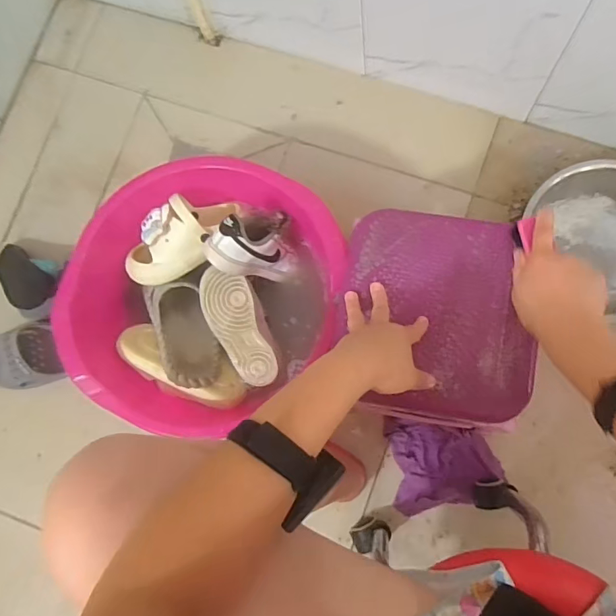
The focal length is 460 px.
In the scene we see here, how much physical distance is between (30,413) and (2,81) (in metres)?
0.643

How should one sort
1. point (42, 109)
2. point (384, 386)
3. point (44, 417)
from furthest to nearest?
point (42, 109)
point (44, 417)
point (384, 386)

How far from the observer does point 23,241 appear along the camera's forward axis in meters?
0.933

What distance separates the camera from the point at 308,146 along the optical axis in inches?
34.50

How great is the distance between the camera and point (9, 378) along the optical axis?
2.747 feet

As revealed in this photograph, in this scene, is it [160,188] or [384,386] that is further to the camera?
[160,188]

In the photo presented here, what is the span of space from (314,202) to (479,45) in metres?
0.353

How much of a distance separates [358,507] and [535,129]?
0.724 meters

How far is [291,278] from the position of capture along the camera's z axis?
2.432 feet

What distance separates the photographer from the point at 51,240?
941mm

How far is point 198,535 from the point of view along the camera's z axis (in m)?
0.298

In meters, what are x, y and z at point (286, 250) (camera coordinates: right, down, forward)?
(-0.029, -0.088, 0.738)

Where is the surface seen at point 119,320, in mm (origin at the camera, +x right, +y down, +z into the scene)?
(-282, 21, 736)

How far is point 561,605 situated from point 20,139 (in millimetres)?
1154

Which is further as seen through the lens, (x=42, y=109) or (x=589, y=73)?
(x=42, y=109)

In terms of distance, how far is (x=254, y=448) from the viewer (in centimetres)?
33.6

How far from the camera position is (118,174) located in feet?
3.082

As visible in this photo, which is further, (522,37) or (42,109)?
(42,109)

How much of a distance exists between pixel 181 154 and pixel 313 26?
32.9 centimetres

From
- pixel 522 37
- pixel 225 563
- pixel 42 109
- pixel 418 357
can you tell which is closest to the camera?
pixel 225 563

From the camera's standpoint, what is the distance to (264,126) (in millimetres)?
896

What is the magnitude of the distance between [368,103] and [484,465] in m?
0.678

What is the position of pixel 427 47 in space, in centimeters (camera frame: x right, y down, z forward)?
(19.3, -41.4, 74.1)
